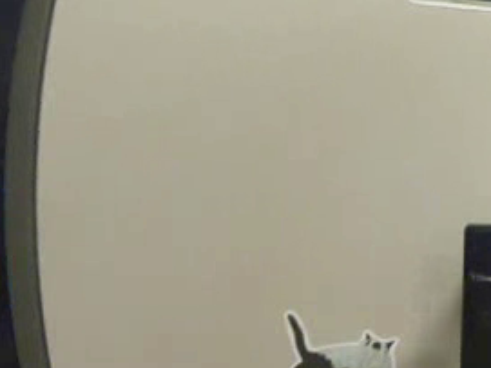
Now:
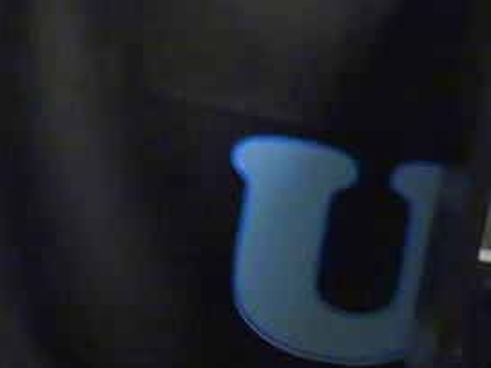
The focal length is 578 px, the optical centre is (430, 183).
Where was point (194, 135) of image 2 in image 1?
out of view
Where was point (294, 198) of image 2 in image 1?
hidden
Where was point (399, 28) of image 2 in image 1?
hidden
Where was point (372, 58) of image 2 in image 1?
hidden
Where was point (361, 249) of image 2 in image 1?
hidden
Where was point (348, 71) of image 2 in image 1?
hidden
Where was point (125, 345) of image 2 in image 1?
out of view
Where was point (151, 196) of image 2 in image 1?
out of view
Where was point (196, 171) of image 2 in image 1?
out of view
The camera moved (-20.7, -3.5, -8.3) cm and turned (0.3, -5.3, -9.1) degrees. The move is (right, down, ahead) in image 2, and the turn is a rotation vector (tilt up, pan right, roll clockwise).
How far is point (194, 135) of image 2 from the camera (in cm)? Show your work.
In image 1: out of view, so can't triangulate
Estimated depth: about 68.5 cm
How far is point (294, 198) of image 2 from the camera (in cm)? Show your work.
In image 1: hidden, so can't triangulate
Estimated depth: about 69.3 cm
